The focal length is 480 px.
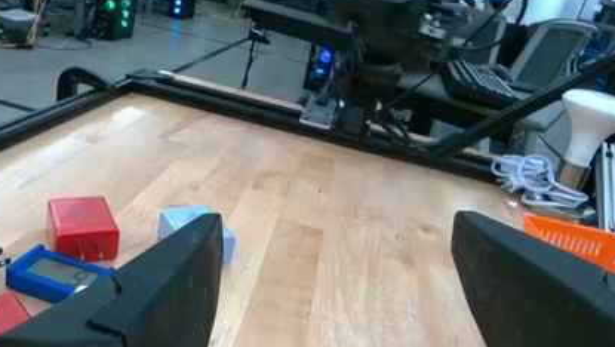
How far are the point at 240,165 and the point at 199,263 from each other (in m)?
0.522

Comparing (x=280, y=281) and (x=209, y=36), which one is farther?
(x=209, y=36)

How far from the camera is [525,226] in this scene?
1.644 ft

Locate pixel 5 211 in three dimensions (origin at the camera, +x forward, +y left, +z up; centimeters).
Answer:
(40.2, 25.9, -3.2)

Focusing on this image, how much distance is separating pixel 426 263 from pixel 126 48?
13.425 feet

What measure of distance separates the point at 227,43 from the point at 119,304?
4466 mm

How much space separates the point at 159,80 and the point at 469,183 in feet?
1.731

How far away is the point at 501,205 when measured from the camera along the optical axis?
2.225 ft

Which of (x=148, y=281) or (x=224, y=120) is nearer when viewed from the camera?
(x=148, y=281)

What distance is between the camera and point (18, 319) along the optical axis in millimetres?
269

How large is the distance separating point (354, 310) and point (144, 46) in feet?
13.673

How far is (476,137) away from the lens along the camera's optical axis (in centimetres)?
74.6

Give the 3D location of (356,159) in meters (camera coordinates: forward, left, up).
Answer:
(0.718, -0.072, 0.022)

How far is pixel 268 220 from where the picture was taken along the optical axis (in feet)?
1.622

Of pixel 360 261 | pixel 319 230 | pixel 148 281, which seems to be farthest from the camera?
pixel 319 230

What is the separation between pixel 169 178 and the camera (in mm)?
526

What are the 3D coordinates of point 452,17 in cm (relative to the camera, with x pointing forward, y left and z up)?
(50.3, -15.3, 16.6)

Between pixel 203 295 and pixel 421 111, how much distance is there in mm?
1003

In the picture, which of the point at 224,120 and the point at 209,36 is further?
the point at 209,36

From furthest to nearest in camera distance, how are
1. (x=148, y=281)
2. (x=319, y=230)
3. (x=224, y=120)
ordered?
(x=224, y=120)
(x=319, y=230)
(x=148, y=281)

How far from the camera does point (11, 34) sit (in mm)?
3616

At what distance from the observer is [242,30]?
4.834m

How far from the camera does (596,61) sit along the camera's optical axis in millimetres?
693
